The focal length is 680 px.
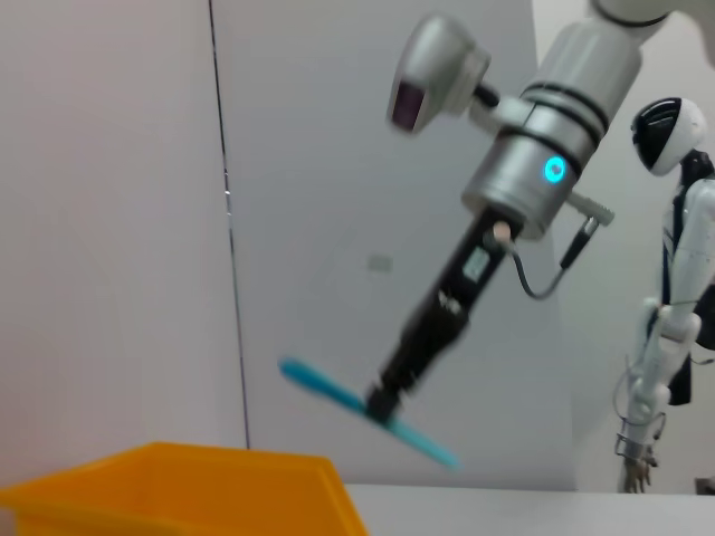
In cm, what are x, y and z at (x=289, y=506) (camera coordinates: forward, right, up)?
(48.7, -4.3, -16.8)

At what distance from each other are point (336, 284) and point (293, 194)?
5.01 inches

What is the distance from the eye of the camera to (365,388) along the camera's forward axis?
824mm

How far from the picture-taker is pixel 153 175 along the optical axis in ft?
2.44

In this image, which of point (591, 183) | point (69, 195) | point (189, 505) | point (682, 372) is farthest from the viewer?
point (591, 183)

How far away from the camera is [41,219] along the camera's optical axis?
0.59m

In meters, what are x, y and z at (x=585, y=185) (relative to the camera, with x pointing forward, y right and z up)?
(2.217, 0.761, 0.277)

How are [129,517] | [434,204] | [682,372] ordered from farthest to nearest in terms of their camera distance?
[682,372] > [434,204] > [129,517]

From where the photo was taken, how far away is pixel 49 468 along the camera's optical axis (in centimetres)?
56.8

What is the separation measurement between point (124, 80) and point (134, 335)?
0.27 meters

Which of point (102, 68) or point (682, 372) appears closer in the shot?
point (102, 68)

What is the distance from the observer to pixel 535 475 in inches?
29.75

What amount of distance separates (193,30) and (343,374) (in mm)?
467

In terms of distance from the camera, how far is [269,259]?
0.87m

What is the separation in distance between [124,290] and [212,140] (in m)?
0.27

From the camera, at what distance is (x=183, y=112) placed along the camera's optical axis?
815mm

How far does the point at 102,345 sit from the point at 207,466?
183 mm

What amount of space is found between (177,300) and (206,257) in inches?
3.32

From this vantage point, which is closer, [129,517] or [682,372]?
[129,517]

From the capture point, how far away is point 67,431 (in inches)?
23.26

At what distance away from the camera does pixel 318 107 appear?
0.85 m

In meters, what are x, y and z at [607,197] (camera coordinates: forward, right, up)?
(2.196, 0.821, 0.238)

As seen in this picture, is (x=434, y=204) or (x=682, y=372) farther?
(x=682, y=372)
